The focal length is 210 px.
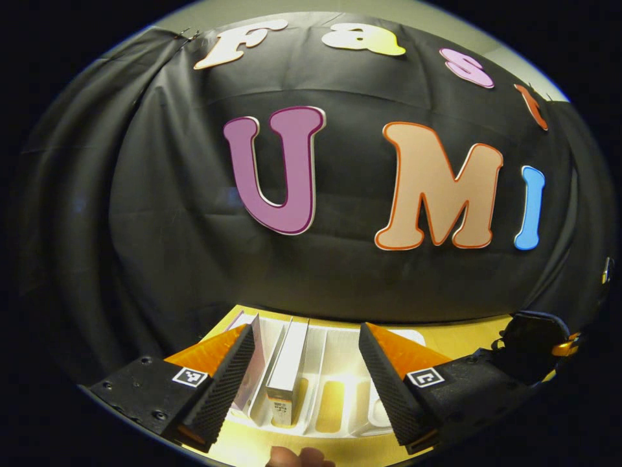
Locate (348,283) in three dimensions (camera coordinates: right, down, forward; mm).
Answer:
(98, 148, 527)

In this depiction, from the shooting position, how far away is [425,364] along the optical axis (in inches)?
2.91

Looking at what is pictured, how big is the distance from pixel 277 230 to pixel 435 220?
1.201ft

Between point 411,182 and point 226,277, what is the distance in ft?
1.966

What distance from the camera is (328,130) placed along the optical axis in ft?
1.338

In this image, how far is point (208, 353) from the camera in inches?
3.47

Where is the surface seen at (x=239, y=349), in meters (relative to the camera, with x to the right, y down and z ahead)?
(-0.043, 0.080, 0.102)

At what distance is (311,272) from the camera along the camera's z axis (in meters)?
0.542

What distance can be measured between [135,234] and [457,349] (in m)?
1.003

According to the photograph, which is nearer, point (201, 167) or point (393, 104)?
point (393, 104)

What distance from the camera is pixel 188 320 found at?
56.2 cm

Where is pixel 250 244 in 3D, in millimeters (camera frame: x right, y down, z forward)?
(-169, 33, 559)

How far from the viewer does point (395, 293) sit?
1.674ft

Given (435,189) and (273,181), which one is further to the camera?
(273,181)

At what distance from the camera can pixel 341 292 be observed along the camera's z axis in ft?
1.791

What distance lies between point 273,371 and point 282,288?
40.8 cm

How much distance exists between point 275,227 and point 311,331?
10.95 inches

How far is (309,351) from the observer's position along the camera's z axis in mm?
353

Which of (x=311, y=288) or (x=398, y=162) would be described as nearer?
(x=398, y=162)

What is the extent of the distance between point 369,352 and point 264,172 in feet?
1.499

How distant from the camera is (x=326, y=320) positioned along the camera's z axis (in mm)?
610
